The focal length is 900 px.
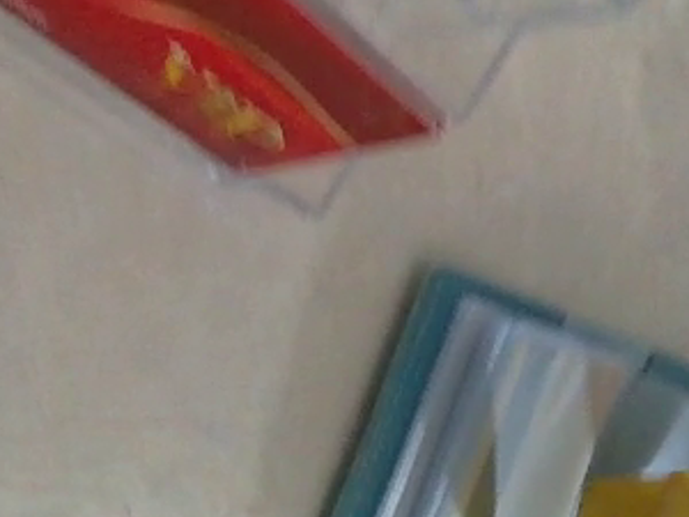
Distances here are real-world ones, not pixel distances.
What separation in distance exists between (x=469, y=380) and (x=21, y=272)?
0.383ft

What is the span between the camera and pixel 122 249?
7.14 inches

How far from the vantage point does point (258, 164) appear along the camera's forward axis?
181 mm

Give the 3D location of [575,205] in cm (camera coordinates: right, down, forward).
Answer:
(6.6, -1.5, 26.1)

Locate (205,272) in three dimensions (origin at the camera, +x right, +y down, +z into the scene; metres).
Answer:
(-0.030, 0.003, 0.194)

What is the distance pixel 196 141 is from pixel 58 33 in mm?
35

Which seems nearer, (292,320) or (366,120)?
(366,120)

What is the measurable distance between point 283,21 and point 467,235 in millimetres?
115

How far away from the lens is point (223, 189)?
0.192m

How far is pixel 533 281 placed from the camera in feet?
0.843

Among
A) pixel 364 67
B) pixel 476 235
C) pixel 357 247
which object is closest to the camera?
pixel 364 67

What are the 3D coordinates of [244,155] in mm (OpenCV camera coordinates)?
(-20, -21, 179)

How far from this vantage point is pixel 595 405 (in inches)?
10.62

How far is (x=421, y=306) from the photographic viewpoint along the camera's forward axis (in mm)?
225

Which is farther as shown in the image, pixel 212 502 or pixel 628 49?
pixel 628 49

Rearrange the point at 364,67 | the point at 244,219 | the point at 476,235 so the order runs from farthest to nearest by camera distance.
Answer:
the point at 476,235 > the point at 244,219 > the point at 364,67

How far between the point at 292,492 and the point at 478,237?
0.264 ft

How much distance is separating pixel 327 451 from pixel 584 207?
0.103 metres

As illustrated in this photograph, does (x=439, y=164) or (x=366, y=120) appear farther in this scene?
(x=439, y=164)

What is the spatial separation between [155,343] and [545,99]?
124 mm

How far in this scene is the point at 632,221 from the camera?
27.8 centimetres

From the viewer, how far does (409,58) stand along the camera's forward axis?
0.213m

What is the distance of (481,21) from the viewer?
223 mm
